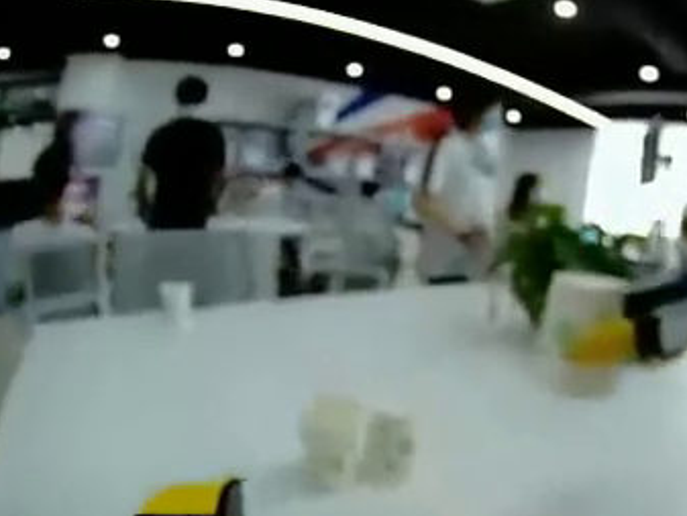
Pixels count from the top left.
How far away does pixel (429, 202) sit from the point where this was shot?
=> 1.70 meters
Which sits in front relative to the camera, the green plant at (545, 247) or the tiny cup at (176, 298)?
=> the green plant
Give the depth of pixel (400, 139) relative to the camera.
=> 6.07 meters
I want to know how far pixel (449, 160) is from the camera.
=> 1.69 meters
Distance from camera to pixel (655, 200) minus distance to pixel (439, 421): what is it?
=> 4.06 meters
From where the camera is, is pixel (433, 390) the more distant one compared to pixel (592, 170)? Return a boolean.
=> false
